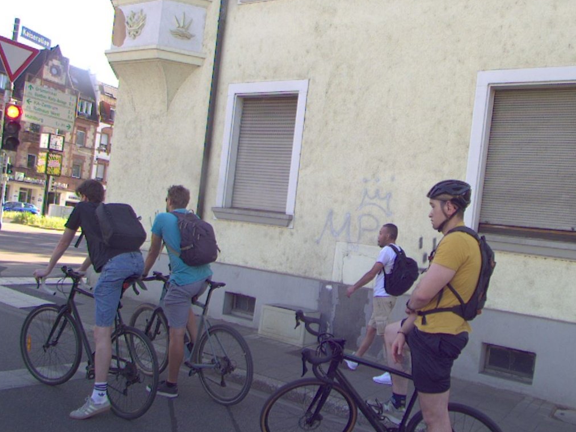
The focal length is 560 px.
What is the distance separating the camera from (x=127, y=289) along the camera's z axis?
179 inches

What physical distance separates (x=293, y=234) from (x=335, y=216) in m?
0.74

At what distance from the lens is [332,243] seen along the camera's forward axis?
7769 millimetres

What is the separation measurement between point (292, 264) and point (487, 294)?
5.04 m

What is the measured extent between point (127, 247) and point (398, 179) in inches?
157

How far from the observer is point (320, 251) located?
25.8 feet

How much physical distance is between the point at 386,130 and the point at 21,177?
59.3 metres

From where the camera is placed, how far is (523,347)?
6102mm

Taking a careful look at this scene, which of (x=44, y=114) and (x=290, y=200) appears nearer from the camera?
(x=290, y=200)

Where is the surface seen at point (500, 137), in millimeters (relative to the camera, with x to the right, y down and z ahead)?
(2601, -920, 6727)

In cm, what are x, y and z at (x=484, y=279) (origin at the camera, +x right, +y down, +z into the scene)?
(113, 35, 313)

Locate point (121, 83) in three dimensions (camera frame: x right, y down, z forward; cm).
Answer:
(-304, -235, 1068)

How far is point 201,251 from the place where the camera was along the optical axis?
5.00m

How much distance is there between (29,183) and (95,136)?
424 inches

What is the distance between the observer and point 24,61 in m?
10.7

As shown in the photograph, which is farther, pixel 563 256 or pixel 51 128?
pixel 51 128

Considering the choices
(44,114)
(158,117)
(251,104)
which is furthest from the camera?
(44,114)

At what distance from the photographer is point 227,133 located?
9046mm

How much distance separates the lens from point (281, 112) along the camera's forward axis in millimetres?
8660

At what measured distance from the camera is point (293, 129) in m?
8.51

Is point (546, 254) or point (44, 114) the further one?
point (44, 114)

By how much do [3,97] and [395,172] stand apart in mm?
61305

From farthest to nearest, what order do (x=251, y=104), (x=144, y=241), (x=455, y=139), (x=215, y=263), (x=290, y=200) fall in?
(x=251, y=104) → (x=290, y=200) → (x=455, y=139) → (x=215, y=263) → (x=144, y=241)
